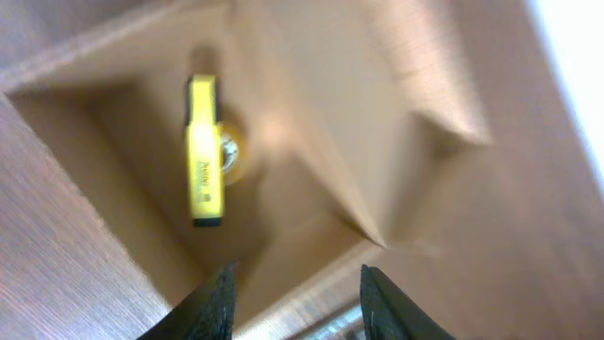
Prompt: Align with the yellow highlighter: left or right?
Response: Left, I think.

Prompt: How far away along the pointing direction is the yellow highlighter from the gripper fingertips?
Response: 164 mm from the fingertips.

